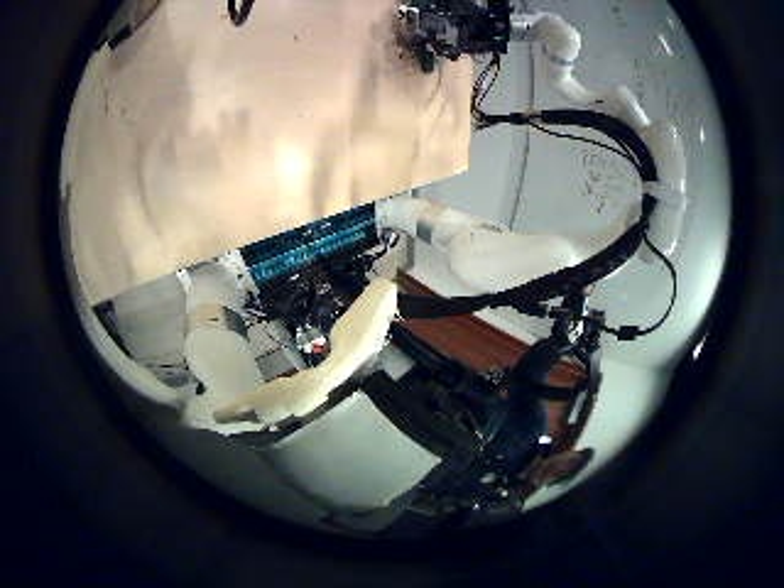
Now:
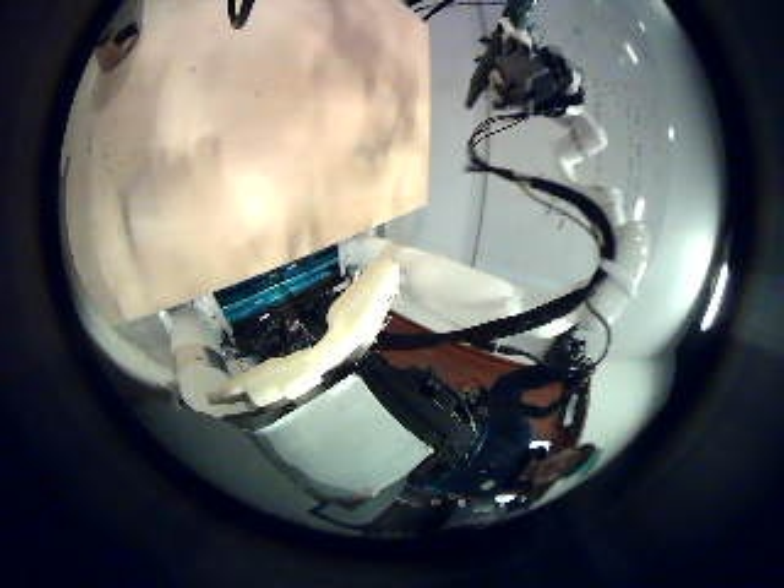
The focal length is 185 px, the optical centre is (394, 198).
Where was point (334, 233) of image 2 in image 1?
[369, 195]
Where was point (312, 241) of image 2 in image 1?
[347, 197]
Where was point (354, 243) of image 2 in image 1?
[390, 204]
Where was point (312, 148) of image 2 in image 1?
[349, 95]
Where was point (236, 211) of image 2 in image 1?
[265, 160]
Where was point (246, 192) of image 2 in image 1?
[277, 139]
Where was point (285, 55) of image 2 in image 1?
[318, 1]
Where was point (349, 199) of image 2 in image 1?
[387, 154]
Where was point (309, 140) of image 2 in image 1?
[347, 87]
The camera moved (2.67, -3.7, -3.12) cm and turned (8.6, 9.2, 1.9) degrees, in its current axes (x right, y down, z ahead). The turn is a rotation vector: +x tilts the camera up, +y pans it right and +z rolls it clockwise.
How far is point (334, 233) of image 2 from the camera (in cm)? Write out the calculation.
Same point in image 1: (369, 195)
Lens distortion: small
With the camera's turn undone = (369, 195) rotated by (-8.6, -9.2, -1.9) degrees = (338, 225)
Parallax in y = 225 − 233 = -8 px, too small to triangulate
Estimated depth ≈ 41.7 cm
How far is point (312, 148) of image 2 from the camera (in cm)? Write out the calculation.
Same point in image 1: (349, 95)
Lens distortion: too large to triangulate
Estimated depth ≈ 34.2 cm
